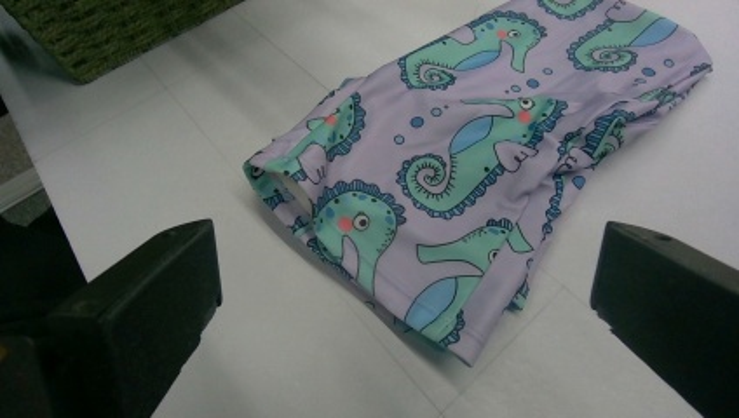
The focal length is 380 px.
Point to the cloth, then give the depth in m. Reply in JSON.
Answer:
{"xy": [471, 148], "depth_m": 0.223}

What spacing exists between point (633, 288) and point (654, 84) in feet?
0.75

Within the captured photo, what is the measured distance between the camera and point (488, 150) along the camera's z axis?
22.0 centimetres

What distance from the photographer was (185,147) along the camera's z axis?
0.882 feet

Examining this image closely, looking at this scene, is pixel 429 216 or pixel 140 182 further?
pixel 140 182

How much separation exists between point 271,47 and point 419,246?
0.22 m

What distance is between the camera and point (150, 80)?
0.30 metres

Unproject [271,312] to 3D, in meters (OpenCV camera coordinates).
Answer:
(-0.053, 0.057, 0.206)

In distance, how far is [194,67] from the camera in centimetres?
31.0

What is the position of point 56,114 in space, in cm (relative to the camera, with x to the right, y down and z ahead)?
(-24.4, -7.4, 29.4)

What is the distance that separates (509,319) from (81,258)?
253 mm

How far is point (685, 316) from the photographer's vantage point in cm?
6.8

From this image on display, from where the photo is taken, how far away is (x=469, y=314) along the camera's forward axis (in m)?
0.18

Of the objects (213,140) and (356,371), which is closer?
(356,371)

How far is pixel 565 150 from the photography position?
21.0 centimetres

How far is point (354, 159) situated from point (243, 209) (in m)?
0.08

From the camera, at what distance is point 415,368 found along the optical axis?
0.19 metres

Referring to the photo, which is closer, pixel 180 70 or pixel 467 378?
pixel 467 378
